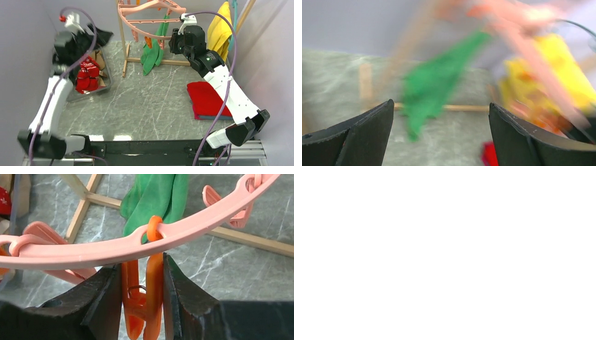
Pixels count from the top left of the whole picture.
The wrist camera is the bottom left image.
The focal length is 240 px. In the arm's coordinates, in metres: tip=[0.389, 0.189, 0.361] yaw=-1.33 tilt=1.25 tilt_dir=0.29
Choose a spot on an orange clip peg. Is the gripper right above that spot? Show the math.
Orange clip peg: pixel (147, 305)
Spot straight below the gripper: (142, 259)
Gap right in the image ~ 0.004 m
Gap up in the image ~ -0.028 m
Image right, in the arm's axes = (cos(yaw), sin(yaw)) = (cos(-1.33), sin(-1.33)) = (0.238, -0.971)
Image up, in the arm's axes = (-sin(yaw), cos(yaw)) = (0.971, 0.238)
Move = gap right * image right + gap up * image up = 0.004 * (0.238, -0.971) + (-0.028) * (0.971, 0.238) = (-0.026, -0.011) m
New position = tip + move = (0.389, 0.189) + (-0.026, -0.011) = (0.363, 0.178) m
Distance to move = sqrt((-0.026)**2 + (-0.011)**2) = 0.028 m
Lined up (within 0.02 m)? 0.028 >= 0.02, so no
